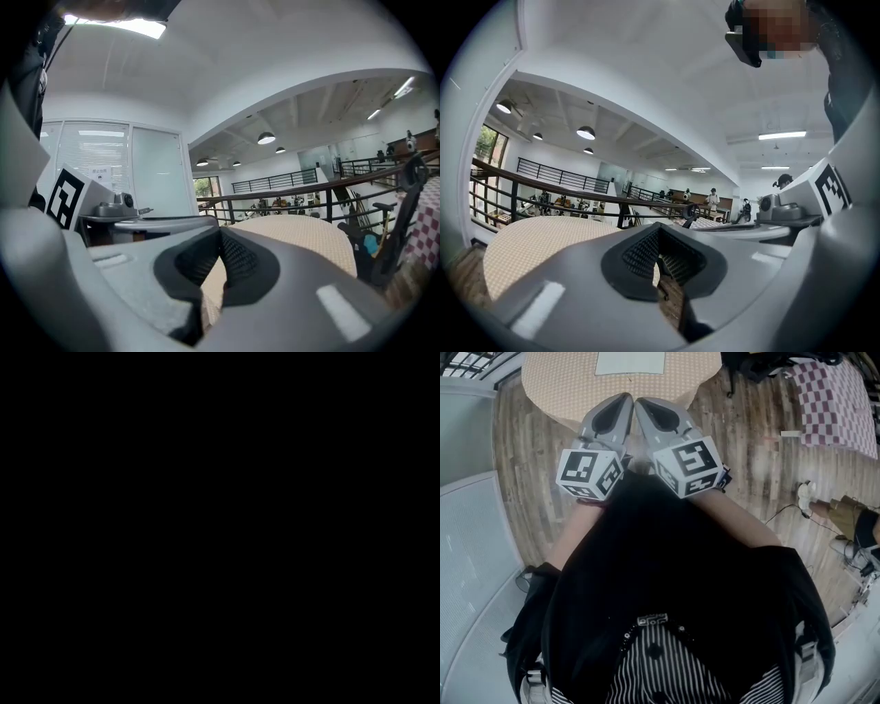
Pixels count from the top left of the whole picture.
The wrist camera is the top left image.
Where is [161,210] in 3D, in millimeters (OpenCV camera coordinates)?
(-1007, 599, 1531)

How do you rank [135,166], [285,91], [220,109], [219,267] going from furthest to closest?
[220,109] > [135,166] > [285,91] > [219,267]

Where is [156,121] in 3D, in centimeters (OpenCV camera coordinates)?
(-123.9, -103.2, 166.7)

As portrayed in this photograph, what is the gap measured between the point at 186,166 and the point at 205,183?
5412 mm

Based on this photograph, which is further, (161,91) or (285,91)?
(161,91)

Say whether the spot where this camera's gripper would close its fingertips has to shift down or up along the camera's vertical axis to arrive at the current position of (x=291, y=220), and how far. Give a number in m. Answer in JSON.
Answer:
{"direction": "down", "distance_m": 0.375}

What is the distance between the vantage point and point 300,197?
672.5cm

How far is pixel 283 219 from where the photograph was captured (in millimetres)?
884

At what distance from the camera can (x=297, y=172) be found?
19.958 feet

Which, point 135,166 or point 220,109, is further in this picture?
point 220,109

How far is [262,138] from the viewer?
2.766 m

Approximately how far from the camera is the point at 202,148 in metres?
5.970

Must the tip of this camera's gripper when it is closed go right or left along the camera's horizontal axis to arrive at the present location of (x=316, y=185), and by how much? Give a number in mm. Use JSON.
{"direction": "right", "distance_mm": 1075}

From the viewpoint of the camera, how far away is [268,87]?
1.096m

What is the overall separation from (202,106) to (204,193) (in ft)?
19.617

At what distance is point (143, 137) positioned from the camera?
1459mm

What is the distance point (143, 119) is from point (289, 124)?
6.732 metres

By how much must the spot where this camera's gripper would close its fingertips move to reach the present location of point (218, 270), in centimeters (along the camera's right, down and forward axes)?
(-0.7, 48.3, 34.8)

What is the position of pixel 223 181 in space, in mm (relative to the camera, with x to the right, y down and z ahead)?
(186, 570, 8406)

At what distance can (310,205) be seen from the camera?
0.964 m

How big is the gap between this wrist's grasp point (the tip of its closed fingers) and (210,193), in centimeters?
758.4

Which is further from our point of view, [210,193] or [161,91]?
[210,193]

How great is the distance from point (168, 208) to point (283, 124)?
6.637 meters

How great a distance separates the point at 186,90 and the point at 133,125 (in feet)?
5.847

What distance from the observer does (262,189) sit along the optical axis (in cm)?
749.0

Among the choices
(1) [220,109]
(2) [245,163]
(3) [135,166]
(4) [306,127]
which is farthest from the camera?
(2) [245,163]

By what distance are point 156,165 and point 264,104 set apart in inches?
77.38
